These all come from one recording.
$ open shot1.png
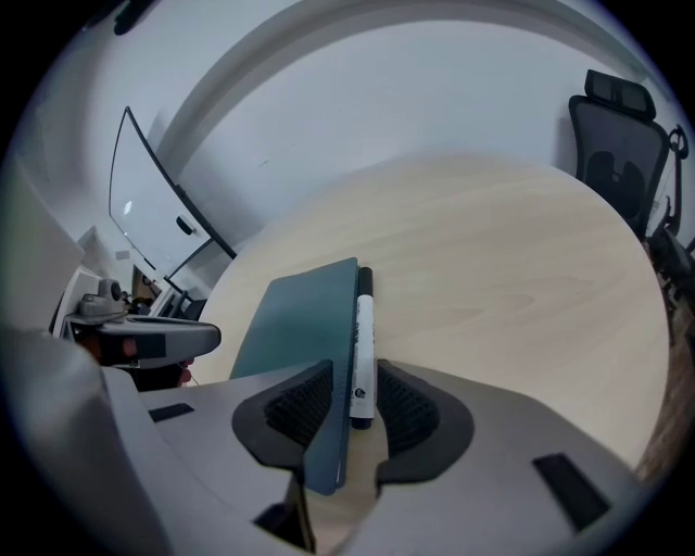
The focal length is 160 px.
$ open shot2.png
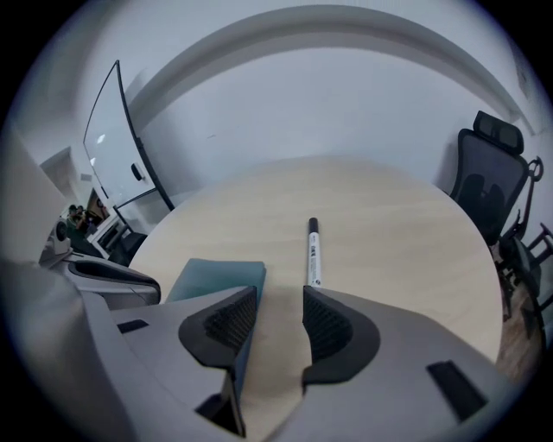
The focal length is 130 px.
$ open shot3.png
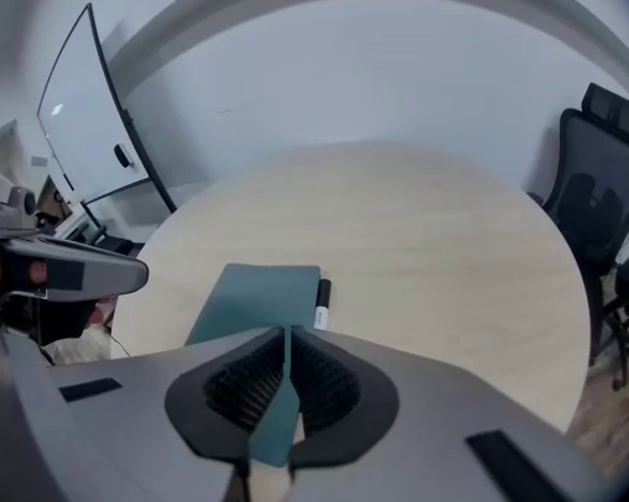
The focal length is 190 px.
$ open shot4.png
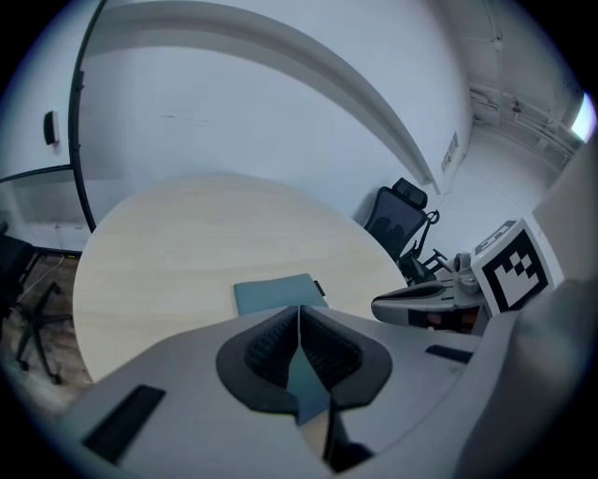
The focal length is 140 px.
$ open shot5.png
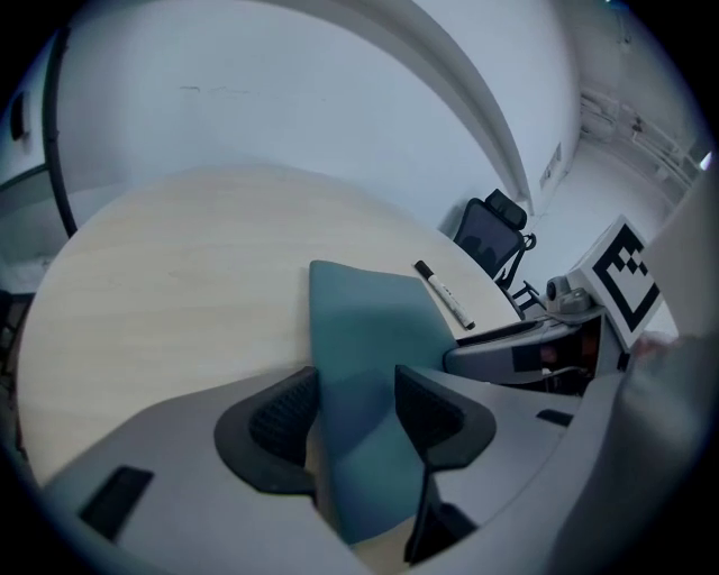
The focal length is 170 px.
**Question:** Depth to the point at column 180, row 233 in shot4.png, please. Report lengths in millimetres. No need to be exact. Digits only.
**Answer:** 280

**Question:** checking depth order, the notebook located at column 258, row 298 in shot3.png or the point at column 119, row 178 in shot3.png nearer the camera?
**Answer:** notebook located at column 258, row 298 in shot3.png

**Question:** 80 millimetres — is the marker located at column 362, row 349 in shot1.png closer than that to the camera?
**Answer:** No

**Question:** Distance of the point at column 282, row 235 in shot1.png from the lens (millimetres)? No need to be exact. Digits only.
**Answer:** 459

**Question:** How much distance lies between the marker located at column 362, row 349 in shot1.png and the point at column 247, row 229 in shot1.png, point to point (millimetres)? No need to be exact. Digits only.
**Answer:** 1297

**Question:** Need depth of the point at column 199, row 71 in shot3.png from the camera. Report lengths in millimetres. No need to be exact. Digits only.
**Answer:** 547

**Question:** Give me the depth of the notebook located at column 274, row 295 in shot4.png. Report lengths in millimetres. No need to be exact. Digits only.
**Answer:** 250

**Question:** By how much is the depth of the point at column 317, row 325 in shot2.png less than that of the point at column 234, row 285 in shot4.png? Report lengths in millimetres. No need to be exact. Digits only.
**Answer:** 160

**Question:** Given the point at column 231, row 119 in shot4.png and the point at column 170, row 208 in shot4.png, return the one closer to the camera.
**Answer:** point at column 170, row 208 in shot4.png

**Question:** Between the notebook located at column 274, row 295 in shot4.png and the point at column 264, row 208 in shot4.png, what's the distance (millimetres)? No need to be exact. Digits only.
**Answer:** 359

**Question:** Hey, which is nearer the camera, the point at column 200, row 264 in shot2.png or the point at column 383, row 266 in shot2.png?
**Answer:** point at column 383, row 266 in shot2.png

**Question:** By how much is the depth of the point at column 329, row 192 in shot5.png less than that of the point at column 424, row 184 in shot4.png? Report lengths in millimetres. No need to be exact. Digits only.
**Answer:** 1139

